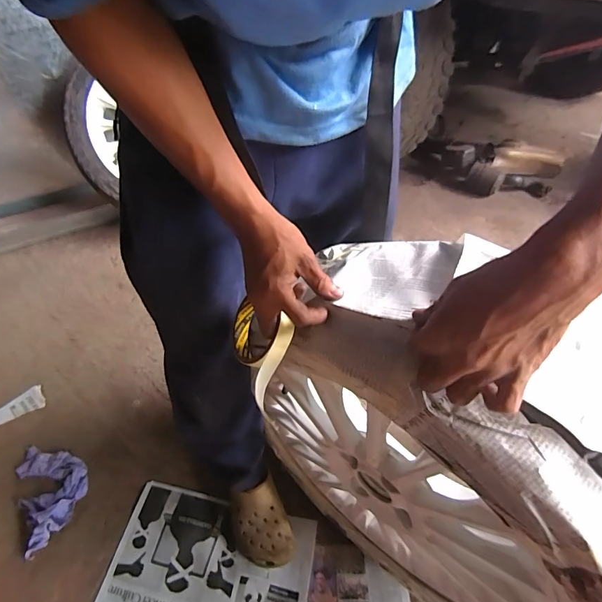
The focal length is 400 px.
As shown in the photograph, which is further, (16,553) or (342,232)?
(16,553)

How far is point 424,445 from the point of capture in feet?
1.169

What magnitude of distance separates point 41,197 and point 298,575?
162.8 cm

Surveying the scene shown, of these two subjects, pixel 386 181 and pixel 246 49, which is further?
pixel 386 181

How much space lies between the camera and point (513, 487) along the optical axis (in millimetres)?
303

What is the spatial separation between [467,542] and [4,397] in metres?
1.109

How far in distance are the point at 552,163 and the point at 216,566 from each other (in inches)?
79.29

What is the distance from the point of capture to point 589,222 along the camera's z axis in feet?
0.753

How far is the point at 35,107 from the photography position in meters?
1.423

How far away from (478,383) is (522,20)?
69.43 inches

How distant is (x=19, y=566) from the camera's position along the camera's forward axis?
0.738 meters

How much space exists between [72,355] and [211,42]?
39.88 inches

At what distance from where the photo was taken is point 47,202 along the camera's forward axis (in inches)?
60.85

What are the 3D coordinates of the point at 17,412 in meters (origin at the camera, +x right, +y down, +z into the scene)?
(-0.727, 0.285, 0.956)

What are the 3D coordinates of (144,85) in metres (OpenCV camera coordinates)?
(-0.114, -0.157, 0.284)

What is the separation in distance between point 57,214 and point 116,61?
4.973 ft

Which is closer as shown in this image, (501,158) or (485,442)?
(485,442)

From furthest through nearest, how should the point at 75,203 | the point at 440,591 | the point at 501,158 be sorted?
1. the point at 501,158
2. the point at 75,203
3. the point at 440,591

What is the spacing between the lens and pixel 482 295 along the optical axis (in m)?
0.262

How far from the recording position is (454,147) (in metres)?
1.767

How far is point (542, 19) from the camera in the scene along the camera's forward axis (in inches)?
55.42

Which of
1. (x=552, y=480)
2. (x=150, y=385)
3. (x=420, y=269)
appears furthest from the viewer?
(x=150, y=385)

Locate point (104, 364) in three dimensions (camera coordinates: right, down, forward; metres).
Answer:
(-0.541, 0.176, 1.045)
